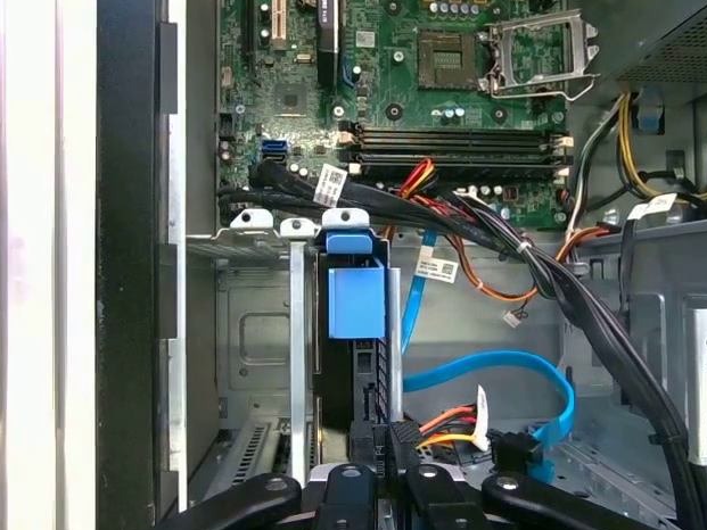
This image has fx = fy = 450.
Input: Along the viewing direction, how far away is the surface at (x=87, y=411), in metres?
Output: Roughly 0.308 metres.
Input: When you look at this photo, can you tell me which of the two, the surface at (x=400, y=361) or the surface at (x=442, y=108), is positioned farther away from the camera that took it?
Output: The surface at (x=442, y=108).
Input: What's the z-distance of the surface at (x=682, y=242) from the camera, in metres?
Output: Roughly 0.219 metres.
